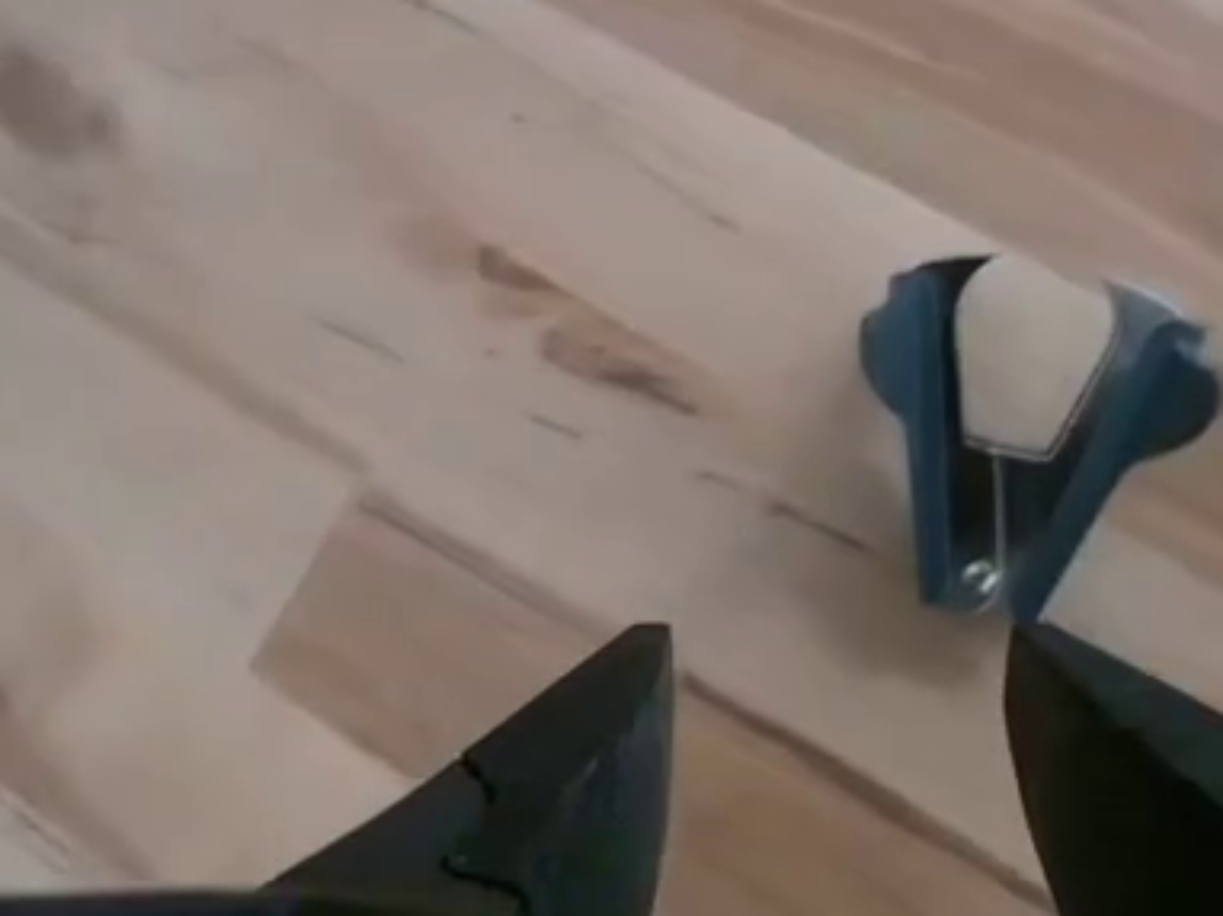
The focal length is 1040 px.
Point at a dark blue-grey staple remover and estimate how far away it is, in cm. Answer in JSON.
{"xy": [1045, 382], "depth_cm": 17.2}
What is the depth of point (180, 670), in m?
0.19
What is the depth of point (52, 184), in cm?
20.3
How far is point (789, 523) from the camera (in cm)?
17.5
